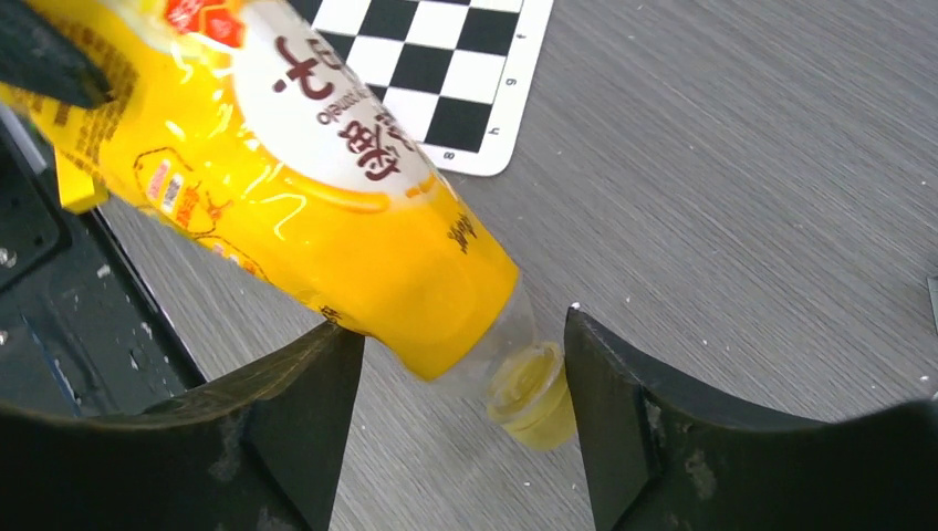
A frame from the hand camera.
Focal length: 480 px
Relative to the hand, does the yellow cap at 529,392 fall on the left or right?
Right.
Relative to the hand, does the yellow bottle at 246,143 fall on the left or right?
Left.
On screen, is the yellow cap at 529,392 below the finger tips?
Yes.
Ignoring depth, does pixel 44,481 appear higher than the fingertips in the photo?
No.
